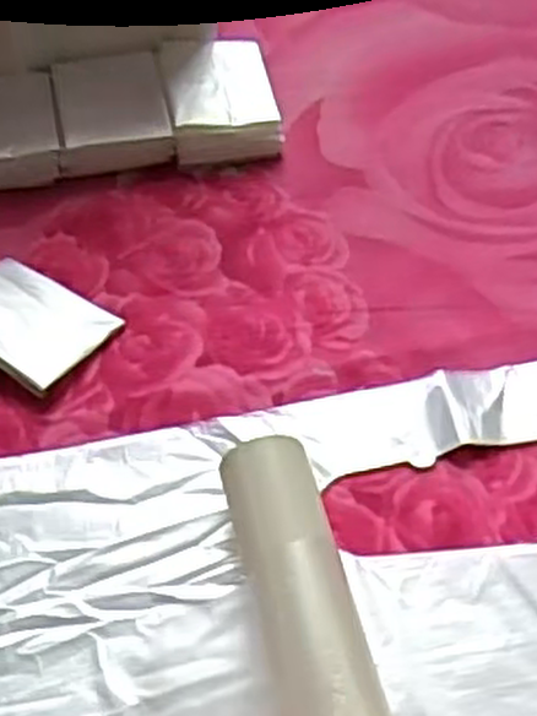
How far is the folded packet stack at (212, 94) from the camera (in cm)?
58.3
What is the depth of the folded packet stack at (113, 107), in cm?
58.1
